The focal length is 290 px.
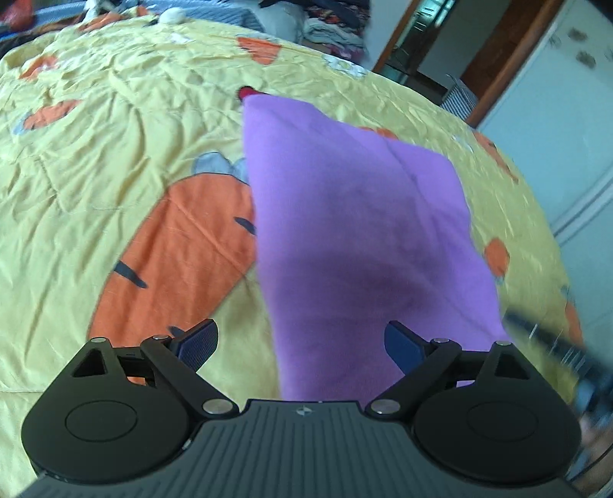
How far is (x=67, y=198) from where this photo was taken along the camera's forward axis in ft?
0.544

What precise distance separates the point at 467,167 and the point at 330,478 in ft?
1.702

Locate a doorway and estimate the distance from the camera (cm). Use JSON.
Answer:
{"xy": [441, 46], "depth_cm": 268.8}

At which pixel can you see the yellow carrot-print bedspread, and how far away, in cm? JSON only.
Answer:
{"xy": [96, 153], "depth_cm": 19.4}

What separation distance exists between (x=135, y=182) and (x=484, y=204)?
0.455 m

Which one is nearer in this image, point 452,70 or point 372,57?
point 372,57

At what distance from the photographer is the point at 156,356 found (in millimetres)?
77

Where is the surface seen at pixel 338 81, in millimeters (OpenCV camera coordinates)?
(64, -313, 438)

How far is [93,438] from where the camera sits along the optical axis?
4.0 centimetres

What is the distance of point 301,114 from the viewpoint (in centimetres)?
25.3

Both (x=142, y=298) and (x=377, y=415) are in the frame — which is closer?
(x=377, y=415)

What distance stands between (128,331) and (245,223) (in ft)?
0.379

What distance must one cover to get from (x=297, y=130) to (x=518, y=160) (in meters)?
1.198

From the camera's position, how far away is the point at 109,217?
17.2 cm

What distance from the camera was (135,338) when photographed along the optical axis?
5.57 inches

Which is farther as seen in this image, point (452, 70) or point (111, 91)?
point (452, 70)

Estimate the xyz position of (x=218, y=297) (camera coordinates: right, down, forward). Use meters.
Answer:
(-0.053, 0.025, 0.175)

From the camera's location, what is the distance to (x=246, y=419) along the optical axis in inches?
2.17

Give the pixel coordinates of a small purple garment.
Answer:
(356, 238)

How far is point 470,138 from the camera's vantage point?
1.760 ft
